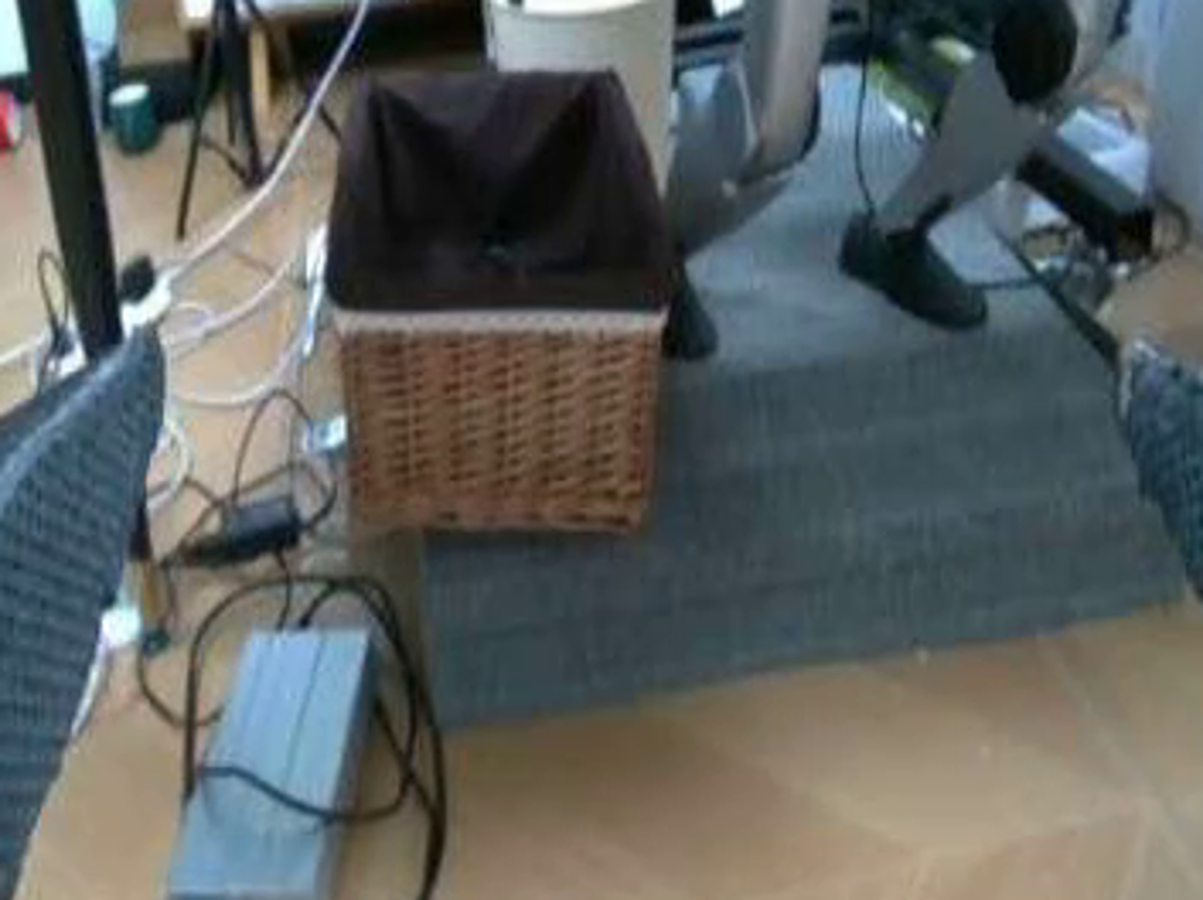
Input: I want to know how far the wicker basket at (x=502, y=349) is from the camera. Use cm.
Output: 101.0 cm
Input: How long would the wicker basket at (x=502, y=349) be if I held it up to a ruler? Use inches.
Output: 11.4 in
